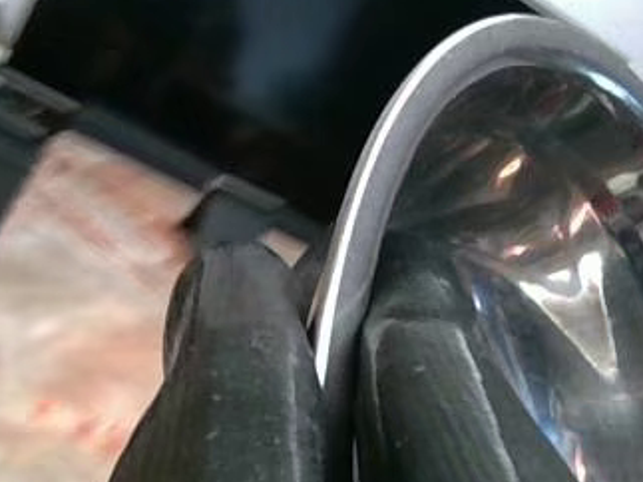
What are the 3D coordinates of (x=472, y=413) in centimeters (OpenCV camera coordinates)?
(1.2, 1.4, 6.5)

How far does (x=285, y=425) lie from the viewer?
6.1cm

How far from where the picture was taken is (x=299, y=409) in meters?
0.063

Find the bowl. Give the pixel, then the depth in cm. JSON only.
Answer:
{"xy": [608, 319], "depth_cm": 18.5}

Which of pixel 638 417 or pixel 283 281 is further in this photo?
pixel 638 417

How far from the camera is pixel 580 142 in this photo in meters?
0.164

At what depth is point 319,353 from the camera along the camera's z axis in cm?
7.7

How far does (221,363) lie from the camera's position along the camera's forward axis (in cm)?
6.6

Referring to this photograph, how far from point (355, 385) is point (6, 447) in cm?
36.1

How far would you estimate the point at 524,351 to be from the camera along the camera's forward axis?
179mm

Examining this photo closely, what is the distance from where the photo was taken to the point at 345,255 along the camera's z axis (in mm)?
84

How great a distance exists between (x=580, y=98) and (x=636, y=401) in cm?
7.5

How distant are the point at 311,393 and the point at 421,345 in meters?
0.011

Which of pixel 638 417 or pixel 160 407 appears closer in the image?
pixel 160 407

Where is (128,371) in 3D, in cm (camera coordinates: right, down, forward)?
(-12.6, 8.5, 51.8)

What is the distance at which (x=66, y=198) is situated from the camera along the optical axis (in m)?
0.781

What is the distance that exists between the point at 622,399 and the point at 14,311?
42.5cm

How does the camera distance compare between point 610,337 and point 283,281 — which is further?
point 610,337
